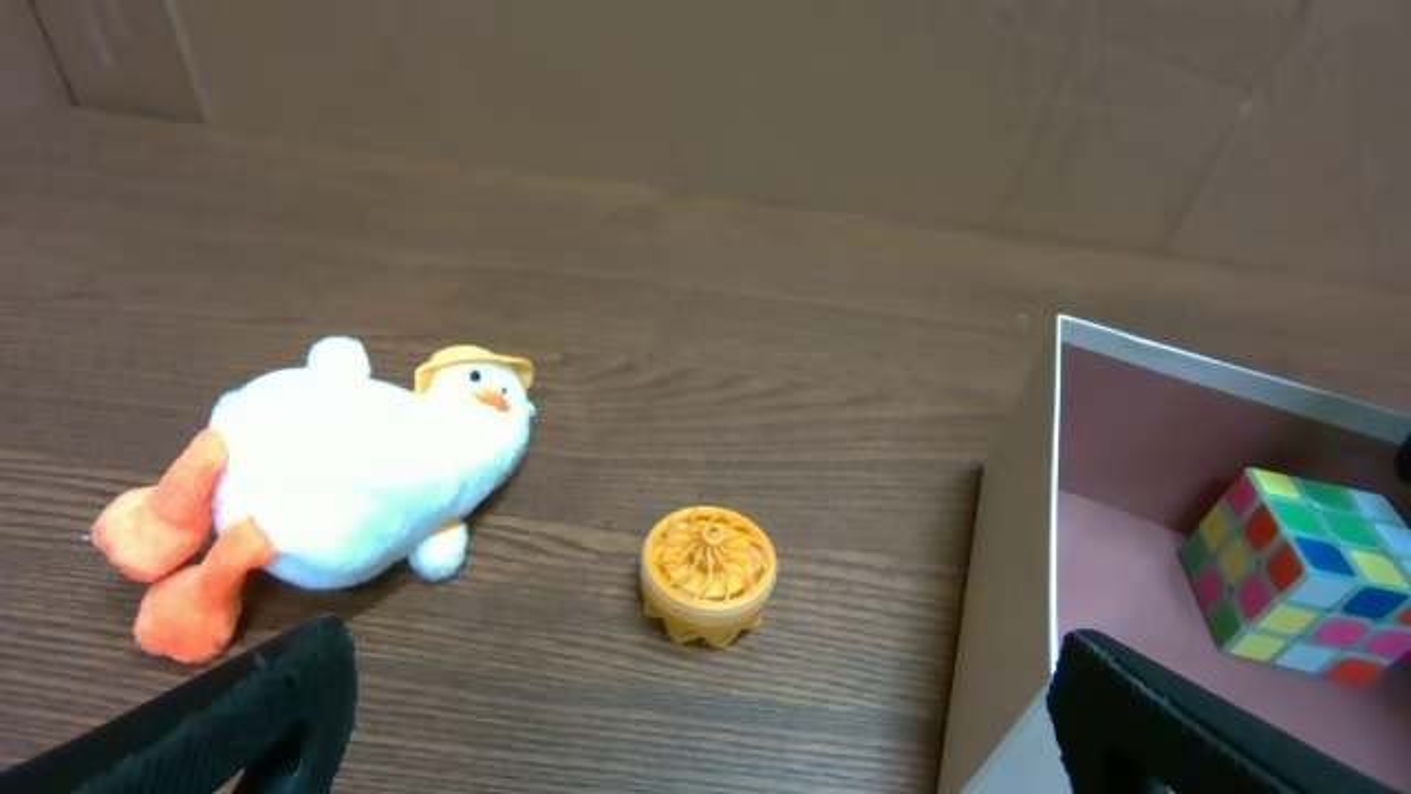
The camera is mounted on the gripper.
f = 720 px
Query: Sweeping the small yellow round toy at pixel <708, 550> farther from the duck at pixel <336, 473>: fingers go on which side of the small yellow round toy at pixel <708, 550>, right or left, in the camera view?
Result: Left
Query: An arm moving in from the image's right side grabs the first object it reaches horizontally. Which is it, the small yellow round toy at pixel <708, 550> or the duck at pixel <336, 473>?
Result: The small yellow round toy
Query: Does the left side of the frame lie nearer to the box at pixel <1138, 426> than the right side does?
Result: No
